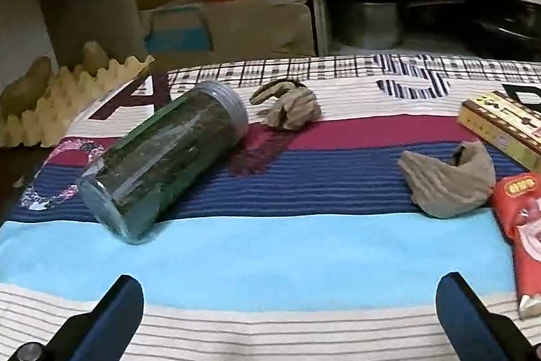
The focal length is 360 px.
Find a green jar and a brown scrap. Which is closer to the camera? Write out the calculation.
Green jar: pixel (166, 169), depth ≈ 22.4 cm
Brown scrap: pixel (291, 106), depth ≈ 28.1 cm
Compare the depths: 22.4 < 28.1
Closer to the camera: green jar
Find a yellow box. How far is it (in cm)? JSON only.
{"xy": [526, 137], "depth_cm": 23.3}
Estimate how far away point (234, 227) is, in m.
0.223
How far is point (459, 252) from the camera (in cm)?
19.0
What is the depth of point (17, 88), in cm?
52.4
